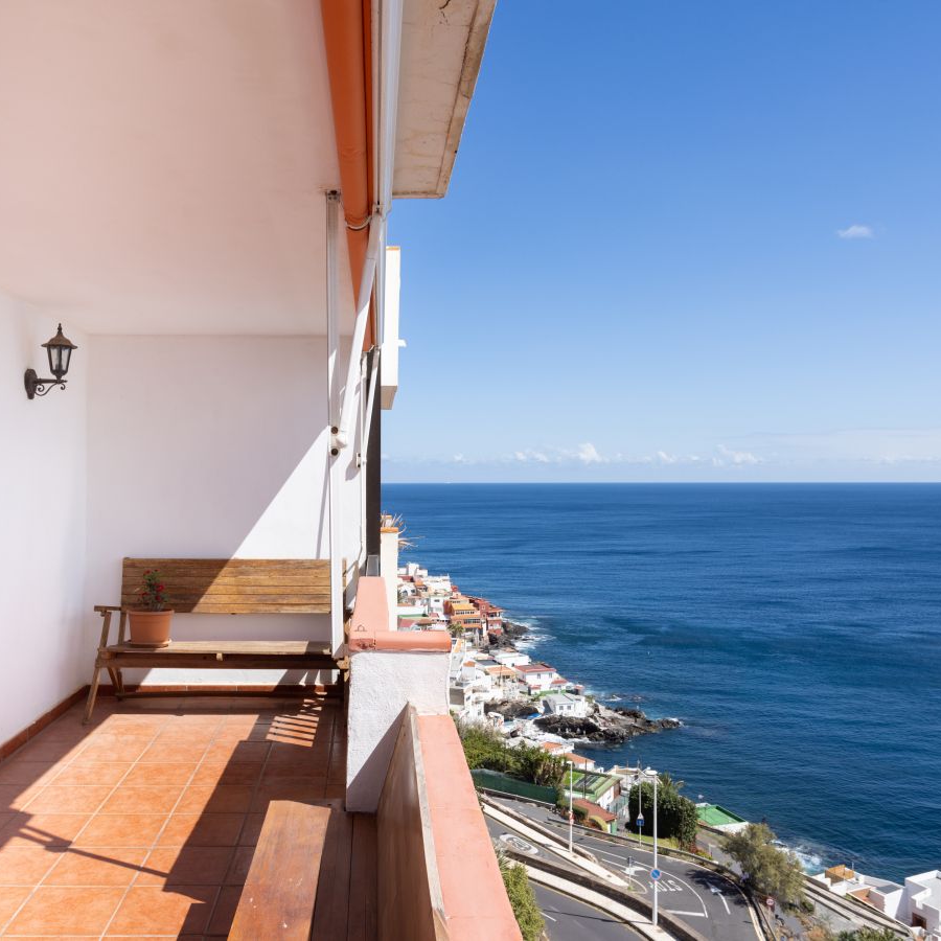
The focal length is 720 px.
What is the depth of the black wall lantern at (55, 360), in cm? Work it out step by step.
Edges: (70, 339), (30, 400)
Real span ≈ 39.2 cm
Apparent span = √((70 - 30)² + (400 - 339)²) = 73 px
Distance from the camera = focal length · real span / apparent span = 720 · 39.2 / 73 = 386.6 cm
